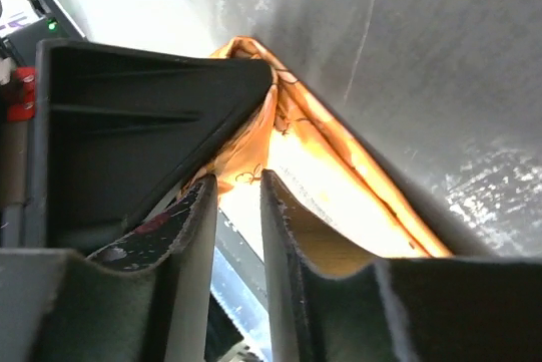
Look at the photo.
The fabric at <293, 136> lies roughly 33 millimeters from the fingertips.
